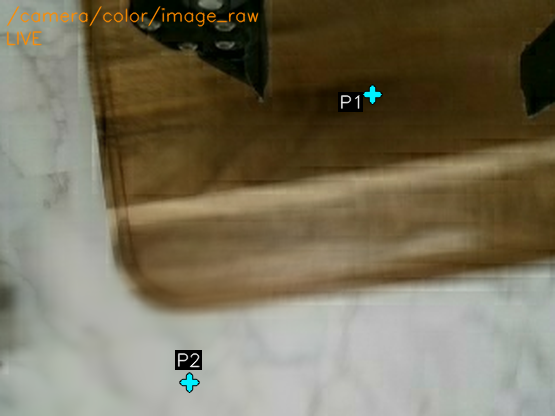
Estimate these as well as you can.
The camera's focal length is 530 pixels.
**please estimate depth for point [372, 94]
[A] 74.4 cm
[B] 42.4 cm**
[B]

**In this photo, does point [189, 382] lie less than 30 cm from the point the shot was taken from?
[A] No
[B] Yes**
[A]

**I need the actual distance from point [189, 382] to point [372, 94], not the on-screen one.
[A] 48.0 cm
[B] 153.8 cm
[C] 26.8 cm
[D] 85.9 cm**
[C]

